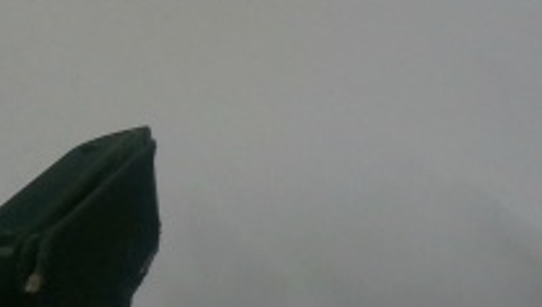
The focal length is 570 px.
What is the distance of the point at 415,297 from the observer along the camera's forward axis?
0.153m

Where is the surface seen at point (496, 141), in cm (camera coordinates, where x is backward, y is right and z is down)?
(-18.6, 7.7, -0.4)

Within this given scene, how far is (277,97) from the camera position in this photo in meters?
0.204

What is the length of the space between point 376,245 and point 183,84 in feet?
0.308

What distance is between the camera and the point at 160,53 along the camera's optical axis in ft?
0.732

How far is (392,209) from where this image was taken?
0.563 ft

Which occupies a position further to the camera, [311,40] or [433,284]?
[311,40]

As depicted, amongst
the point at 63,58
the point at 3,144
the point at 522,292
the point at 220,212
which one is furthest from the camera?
the point at 63,58

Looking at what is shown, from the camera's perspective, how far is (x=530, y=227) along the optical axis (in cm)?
16.4

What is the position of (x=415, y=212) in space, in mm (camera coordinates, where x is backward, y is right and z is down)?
(-171, 45, 18)

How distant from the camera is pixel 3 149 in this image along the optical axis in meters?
0.194

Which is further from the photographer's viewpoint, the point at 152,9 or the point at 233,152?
the point at 152,9

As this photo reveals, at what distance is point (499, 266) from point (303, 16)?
129 mm

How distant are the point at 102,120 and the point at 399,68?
0.109 m

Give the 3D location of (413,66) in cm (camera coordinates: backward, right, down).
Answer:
(-21.2, 5.5, -3.4)

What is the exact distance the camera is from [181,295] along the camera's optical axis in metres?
0.158

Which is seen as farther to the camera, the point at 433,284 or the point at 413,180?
the point at 413,180

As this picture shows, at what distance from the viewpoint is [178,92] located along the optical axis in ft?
0.684

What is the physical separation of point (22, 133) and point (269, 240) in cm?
9.3

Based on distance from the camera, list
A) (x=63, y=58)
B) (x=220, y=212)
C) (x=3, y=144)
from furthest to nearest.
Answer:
(x=63, y=58) > (x=3, y=144) > (x=220, y=212)

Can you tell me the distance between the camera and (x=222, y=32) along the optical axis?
22.9 cm

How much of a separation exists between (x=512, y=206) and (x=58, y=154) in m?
0.145

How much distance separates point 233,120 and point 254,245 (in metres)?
0.050
